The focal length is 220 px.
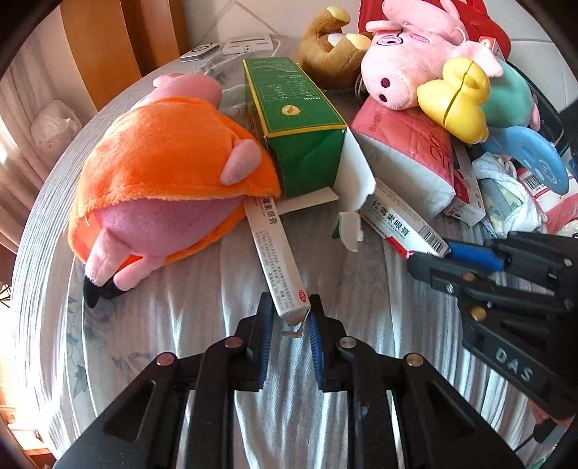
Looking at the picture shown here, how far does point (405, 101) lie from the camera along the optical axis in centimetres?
13.2

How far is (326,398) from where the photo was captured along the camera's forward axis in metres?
0.10

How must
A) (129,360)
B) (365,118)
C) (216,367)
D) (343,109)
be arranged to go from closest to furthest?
(216,367) → (129,360) → (365,118) → (343,109)

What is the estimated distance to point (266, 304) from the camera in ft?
0.34

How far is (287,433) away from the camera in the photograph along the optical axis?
0.301 feet

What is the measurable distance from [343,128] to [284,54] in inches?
12.09

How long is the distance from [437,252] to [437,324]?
52mm

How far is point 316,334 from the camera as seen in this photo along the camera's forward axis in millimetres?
85

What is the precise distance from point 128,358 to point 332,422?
0.451 feet

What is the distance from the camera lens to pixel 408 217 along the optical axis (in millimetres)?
132

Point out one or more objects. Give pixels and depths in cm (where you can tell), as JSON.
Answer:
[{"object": "long white ointment box", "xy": [276, 253], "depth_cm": 10.9}, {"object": "green carton", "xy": [300, 126], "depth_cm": 11.8}, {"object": "orange-dressed pig plush", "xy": [170, 180]}]

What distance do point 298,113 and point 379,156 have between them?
6.3 cm

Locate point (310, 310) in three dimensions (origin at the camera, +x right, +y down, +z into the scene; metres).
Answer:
(0.011, 0.031, 0.100)

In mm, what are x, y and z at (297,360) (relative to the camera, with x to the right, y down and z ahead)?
(6, 66, 113)

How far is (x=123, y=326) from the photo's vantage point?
0.12 m

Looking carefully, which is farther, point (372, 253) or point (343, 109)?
point (343, 109)

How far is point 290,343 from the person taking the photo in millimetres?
117

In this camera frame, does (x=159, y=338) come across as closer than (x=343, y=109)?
Yes
